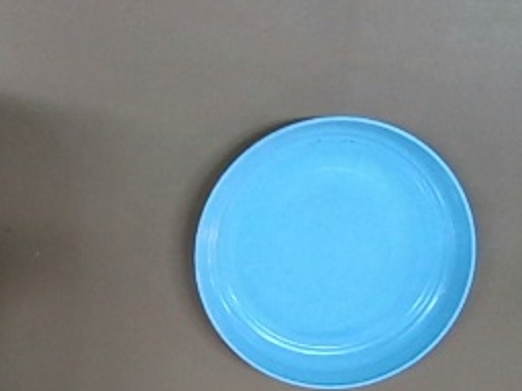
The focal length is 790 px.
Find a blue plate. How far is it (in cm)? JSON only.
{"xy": [337, 229], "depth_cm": 56.7}
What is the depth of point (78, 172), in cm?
56.3
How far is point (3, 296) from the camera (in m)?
0.575
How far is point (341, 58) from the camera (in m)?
0.556
